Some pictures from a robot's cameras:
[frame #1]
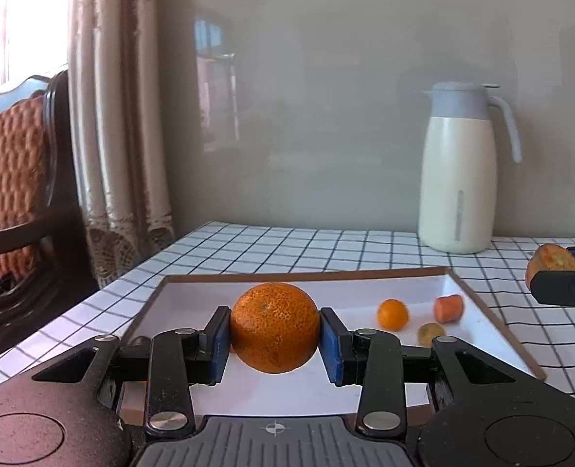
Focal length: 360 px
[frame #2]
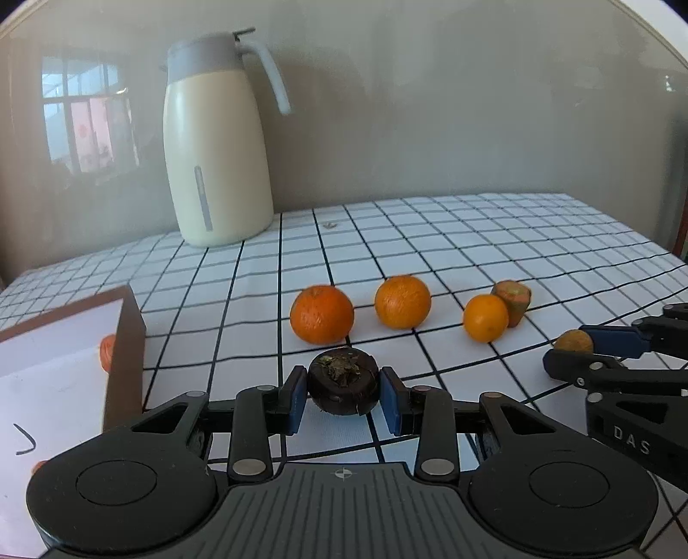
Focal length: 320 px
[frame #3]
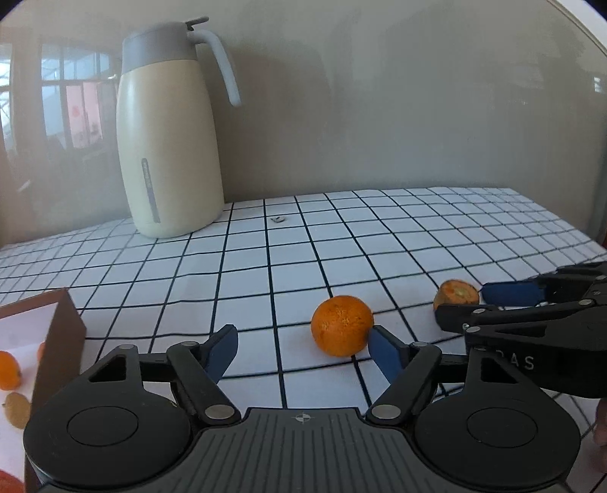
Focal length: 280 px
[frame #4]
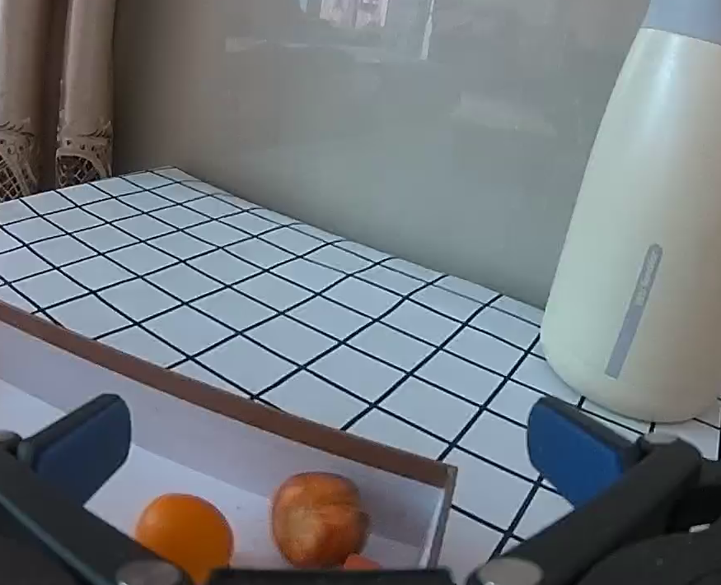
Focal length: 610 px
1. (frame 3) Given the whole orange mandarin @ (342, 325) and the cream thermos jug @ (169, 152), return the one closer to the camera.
The whole orange mandarin.
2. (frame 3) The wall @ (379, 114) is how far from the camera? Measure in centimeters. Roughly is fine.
41 cm.
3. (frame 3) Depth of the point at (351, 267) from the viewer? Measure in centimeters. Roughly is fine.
27 cm.
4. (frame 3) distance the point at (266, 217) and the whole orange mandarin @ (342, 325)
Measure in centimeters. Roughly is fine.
24 cm.
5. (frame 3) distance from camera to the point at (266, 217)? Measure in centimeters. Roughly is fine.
37 cm.
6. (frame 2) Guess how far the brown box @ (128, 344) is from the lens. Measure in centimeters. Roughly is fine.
19 cm.
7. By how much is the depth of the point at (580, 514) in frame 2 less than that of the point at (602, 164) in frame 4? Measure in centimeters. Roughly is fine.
30 cm.
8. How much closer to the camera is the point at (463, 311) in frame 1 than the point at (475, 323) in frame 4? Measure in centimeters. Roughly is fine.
7 cm.
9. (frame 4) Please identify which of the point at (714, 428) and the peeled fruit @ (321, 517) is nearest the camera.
The peeled fruit @ (321, 517).
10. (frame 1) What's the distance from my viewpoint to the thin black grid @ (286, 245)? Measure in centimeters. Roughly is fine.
63 cm.
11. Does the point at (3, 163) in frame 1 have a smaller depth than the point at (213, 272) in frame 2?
No.
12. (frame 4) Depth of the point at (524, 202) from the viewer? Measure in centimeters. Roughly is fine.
47 cm.
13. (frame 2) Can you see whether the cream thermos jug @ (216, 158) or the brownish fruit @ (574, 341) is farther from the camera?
The cream thermos jug.
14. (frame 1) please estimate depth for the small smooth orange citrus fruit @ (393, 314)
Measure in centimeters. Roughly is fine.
36 cm.
